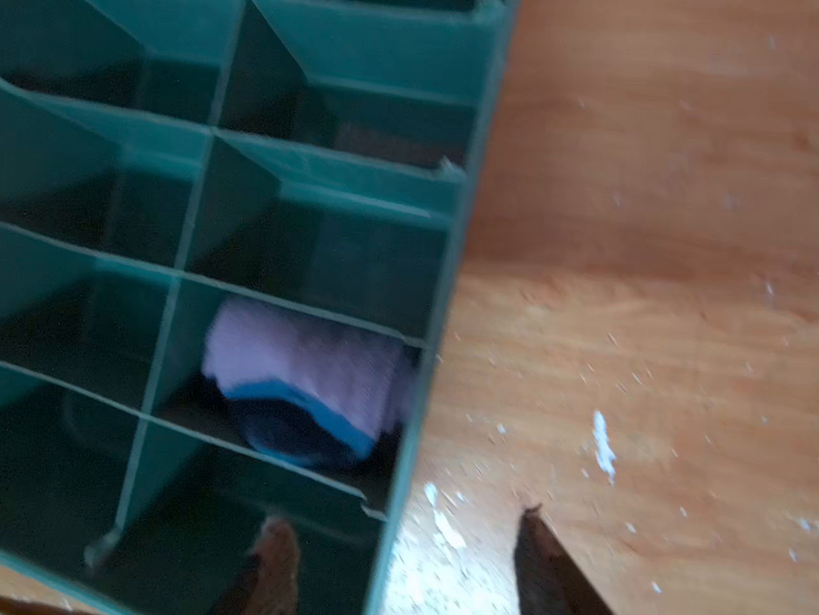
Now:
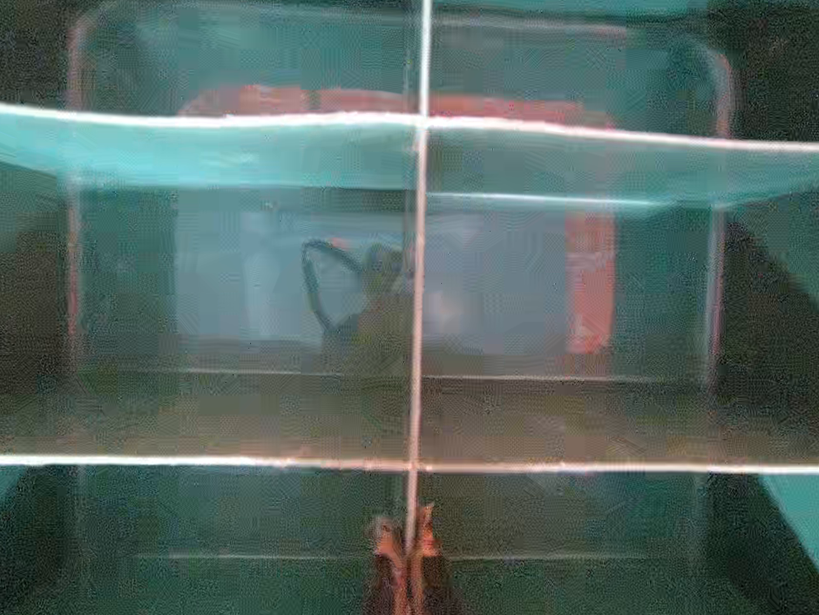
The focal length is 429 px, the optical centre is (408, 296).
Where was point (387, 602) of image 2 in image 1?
on the gripper
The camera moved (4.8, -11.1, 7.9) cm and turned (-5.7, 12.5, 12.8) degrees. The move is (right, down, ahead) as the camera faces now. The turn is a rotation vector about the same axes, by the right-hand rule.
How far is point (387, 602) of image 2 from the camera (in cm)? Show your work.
Same point in image 1: it moves with the camera, so can't triangulate
Depth ~ 6.9 cm
